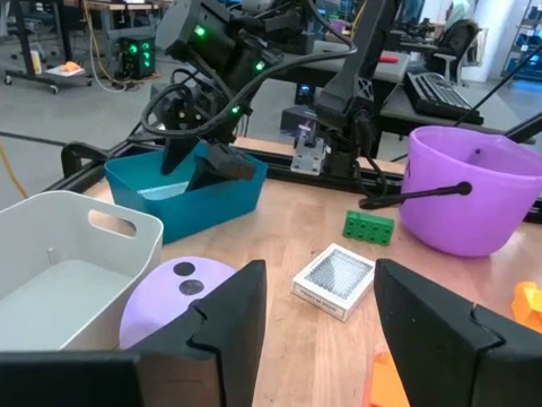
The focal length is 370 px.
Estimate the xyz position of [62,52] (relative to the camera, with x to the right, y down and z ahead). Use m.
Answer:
(-2.267, -1.642, 4.052)

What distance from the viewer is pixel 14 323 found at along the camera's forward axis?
319 millimetres

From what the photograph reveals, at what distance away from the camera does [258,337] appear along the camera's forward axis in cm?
8.9

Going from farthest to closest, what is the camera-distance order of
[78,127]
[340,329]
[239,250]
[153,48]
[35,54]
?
[153,48] → [35,54] → [78,127] → [239,250] → [340,329]

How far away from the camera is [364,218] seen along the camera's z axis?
0.484 metres

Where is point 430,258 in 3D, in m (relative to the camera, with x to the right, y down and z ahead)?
(0.210, 0.072, 0.471)

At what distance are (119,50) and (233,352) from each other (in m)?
4.991

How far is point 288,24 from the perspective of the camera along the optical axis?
0.407 meters

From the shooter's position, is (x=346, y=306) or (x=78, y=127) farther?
(x=78, y=127)

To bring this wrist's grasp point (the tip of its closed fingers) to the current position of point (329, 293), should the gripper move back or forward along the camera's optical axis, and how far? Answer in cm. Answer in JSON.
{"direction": "forward", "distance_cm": 26.0}

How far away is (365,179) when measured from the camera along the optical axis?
63.3 centimetres

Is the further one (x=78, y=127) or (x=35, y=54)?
(x=35, y=54)

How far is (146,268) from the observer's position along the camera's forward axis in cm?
31.2

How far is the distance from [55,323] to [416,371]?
33.6 centimetres

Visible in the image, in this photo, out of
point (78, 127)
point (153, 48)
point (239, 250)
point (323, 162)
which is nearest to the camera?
point (239, 250)

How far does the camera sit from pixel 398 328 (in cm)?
8.6

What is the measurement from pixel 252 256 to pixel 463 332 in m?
0.386

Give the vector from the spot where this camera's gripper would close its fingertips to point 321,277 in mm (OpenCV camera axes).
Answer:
(40, 59, 281)

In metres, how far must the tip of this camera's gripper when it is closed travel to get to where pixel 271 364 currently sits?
0.233

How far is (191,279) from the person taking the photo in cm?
27.6

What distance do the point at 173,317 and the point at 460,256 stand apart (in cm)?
39.6

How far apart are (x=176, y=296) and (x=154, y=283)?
0.076 feet

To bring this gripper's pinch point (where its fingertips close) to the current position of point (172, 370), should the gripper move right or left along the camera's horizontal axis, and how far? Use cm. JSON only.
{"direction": "left", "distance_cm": 2.5}

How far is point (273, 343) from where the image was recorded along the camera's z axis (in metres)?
0.329

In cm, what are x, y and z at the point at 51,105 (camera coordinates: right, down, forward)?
(-206.7, -92.0, 350.6)

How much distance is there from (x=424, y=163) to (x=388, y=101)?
0.574 meters

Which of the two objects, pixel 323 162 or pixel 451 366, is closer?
pixel 451 366
